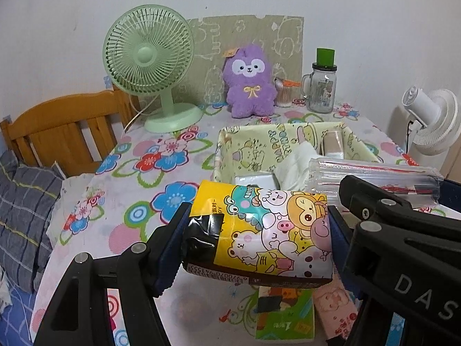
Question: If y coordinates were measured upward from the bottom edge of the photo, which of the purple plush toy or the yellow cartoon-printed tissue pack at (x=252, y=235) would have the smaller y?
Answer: The yellow cartoon-printed tissue pack

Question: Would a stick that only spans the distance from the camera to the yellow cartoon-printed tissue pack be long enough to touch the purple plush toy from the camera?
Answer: No

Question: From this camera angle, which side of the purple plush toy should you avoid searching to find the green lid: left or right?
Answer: Left

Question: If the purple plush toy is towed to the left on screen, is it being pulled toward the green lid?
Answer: No

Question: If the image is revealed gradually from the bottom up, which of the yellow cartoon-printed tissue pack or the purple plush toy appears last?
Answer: The purple plush toy

